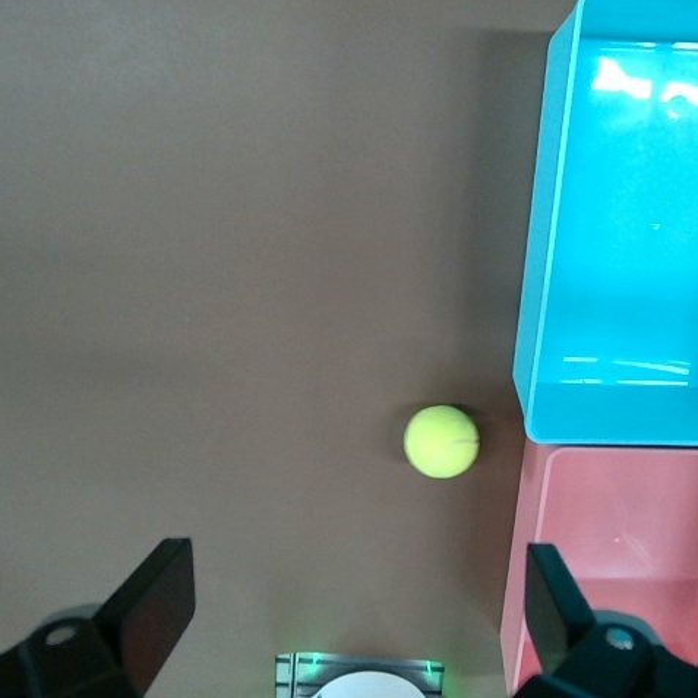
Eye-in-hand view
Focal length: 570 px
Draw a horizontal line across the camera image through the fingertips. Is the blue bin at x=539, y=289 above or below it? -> above
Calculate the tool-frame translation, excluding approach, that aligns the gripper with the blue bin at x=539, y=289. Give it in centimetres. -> 11.8 cm to the right / 7.4 cm up
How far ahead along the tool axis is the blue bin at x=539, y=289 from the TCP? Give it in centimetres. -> 27.5 cm
